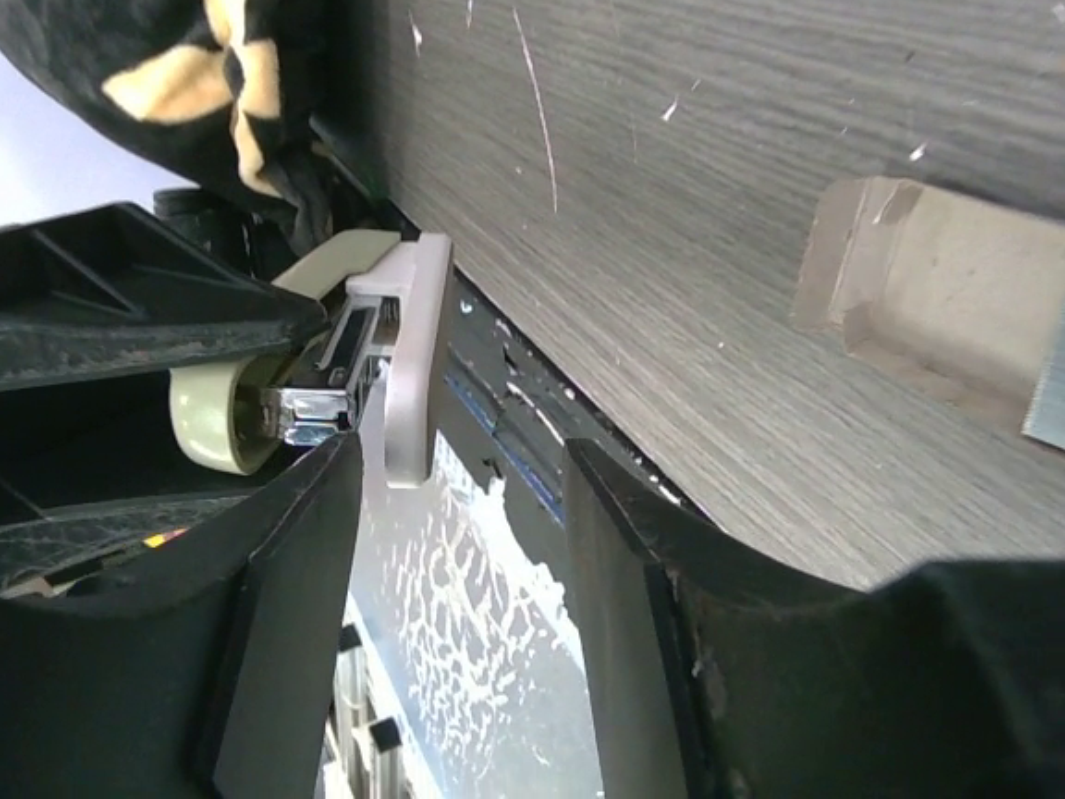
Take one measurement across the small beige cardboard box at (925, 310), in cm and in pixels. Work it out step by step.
True size ≈ 4.2 cm
Opposite edges: (905, 381), (959, 195)
Apparent size = √((959 − 905)² + (381 − 195)²) = 194 px
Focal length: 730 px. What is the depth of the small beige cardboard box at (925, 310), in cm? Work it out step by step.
Depth = focal length × true size / apparent size = 730 × 4.2 / 194 = 15.8 cm
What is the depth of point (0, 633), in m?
0.041
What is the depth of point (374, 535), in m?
0.628
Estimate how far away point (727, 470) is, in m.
0.227
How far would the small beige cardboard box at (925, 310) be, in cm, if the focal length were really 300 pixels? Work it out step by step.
Depth = focal length × true size / apparent size = 300 × 4.2 / 194 = 6.5 cm
